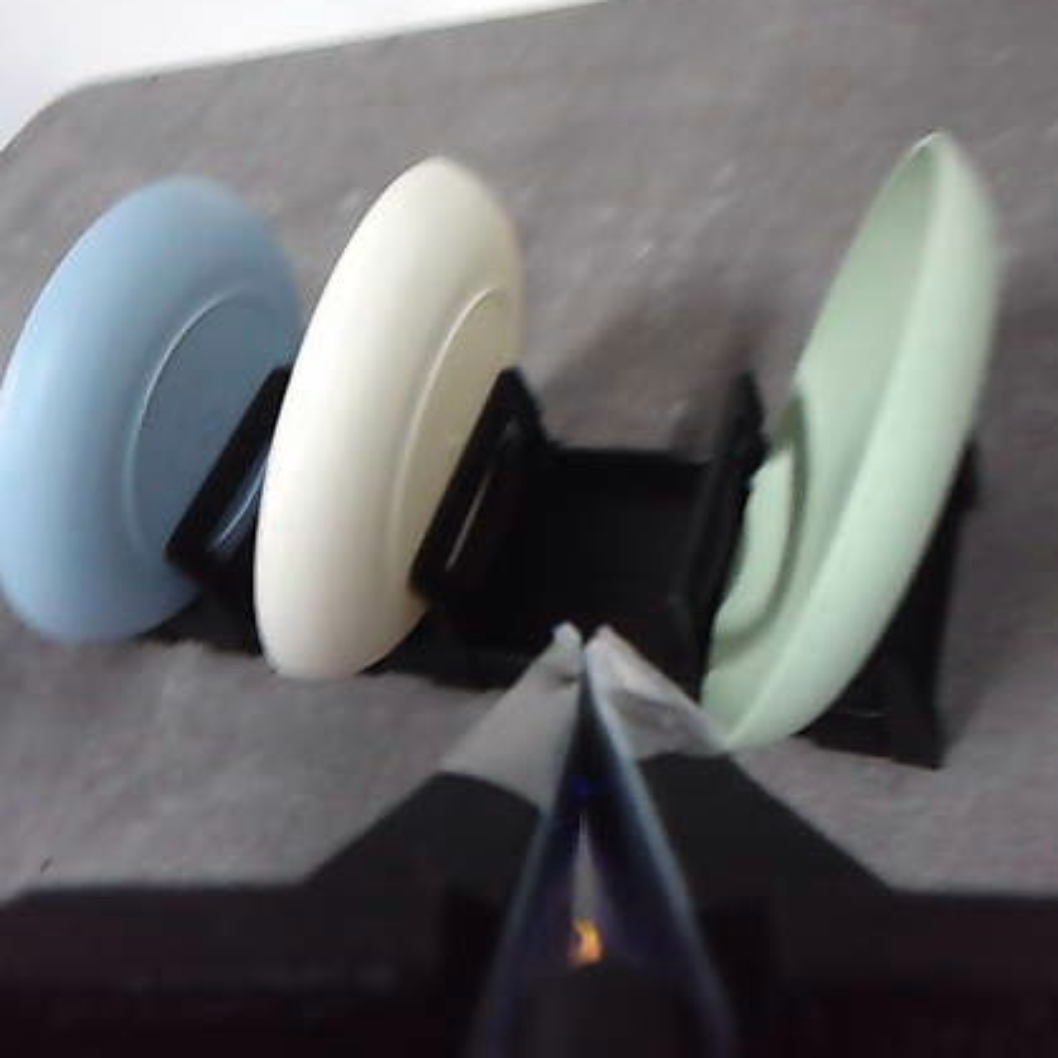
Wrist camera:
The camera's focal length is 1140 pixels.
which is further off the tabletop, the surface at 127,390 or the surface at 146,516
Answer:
the surface at 127,390
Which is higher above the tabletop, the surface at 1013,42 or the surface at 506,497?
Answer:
the surface at 506,497
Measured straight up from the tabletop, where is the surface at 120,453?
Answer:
5.2 inches
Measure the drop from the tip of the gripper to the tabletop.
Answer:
10.3 inches
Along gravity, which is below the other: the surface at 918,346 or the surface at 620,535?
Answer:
the surface at 620,535
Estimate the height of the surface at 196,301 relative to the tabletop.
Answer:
5.6 inches
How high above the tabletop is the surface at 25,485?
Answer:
6.0 inches
